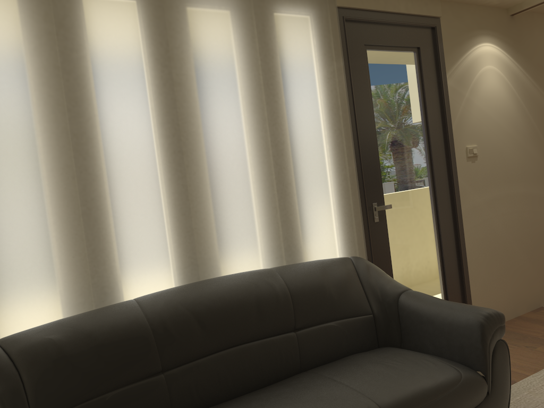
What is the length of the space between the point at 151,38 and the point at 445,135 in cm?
230

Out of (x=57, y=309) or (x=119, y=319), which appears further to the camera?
(x=57, y=309)

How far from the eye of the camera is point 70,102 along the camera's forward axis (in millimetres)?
2245

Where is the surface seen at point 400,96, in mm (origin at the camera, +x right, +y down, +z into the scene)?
(937, -786, 3441)

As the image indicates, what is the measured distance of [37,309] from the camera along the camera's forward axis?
215 cm

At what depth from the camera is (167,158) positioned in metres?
2.48

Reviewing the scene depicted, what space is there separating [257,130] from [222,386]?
1.41 m

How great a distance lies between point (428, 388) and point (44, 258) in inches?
70.5

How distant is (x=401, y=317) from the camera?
2.56 metres

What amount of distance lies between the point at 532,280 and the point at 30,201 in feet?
12.9

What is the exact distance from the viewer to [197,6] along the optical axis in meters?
2.59

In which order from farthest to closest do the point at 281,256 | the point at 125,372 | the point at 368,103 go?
1. the point at 368,103
2. the point at 281,256
3. the point at 125,372

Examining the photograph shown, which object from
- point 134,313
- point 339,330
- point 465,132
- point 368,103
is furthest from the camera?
point 465,132

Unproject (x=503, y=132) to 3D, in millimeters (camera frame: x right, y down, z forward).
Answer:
(1939, -603, 3949)

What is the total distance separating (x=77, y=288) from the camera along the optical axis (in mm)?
2235

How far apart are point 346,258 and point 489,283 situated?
1693mm

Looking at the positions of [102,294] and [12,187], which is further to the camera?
[102,294]

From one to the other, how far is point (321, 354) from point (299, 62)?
5.64ft

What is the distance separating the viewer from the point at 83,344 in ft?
6.22

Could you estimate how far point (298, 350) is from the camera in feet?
7.58

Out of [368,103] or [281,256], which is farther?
[368,103]

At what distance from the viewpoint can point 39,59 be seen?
2184 millimetres

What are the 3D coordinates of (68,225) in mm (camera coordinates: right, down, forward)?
(-962, 102, 2225)
